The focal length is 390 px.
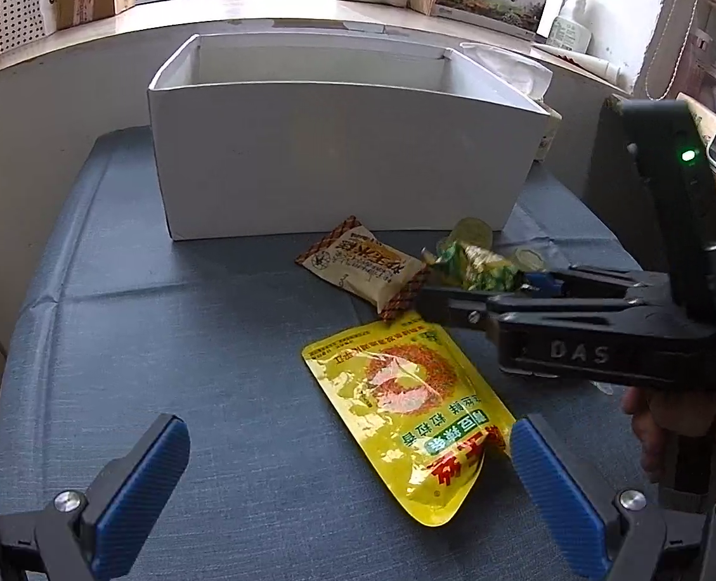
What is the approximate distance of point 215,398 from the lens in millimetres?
194

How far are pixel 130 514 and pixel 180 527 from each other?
103 mm

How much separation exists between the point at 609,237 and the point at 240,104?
15.73 inches

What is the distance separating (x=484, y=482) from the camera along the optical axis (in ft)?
0.594

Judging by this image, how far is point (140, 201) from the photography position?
302 millimetres

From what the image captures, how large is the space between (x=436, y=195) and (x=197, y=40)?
11.54 inches

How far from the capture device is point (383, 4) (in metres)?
0.695

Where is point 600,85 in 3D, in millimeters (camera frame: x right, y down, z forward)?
(454, -388, 552)

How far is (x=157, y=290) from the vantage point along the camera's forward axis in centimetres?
23.8

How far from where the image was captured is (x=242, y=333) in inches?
8.89

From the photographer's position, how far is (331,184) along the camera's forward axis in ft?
0.886

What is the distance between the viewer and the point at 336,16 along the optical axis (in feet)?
1.379

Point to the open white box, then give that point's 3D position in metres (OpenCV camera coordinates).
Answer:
(340,163), at (-0.012, -0.087, 0.258)

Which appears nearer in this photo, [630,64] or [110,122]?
[110,122]

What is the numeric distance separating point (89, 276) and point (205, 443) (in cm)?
16.0

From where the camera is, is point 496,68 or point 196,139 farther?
point 496,68

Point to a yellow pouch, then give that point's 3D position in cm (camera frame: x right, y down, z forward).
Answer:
(411,410), at (2.7, 6.0, 18.9)

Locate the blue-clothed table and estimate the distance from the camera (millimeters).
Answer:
[201, 372], 203 millimeters

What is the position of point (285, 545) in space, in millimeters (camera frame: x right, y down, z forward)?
(-33, 116, 148)

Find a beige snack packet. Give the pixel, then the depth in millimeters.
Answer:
(359, 261), 257 millimeters

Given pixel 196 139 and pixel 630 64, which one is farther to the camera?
pixel 630 64
